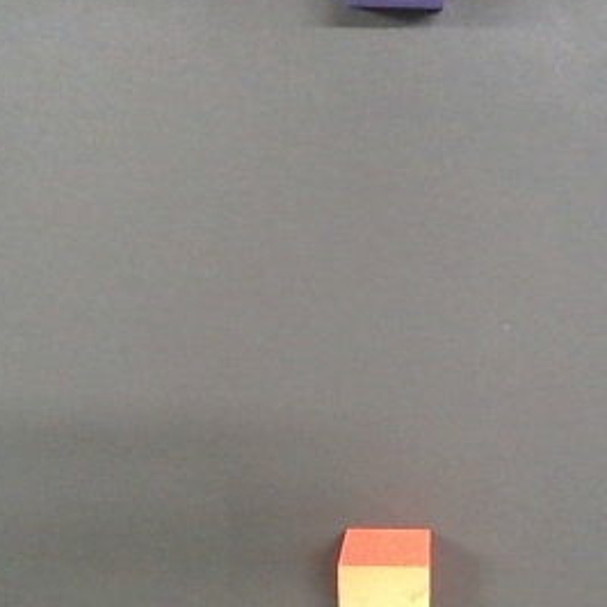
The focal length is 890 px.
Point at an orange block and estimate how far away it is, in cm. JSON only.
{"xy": [384, 569], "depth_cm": 58.5}
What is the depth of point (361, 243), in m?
0.594
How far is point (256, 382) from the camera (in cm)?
62.2
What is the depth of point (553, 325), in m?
0.595
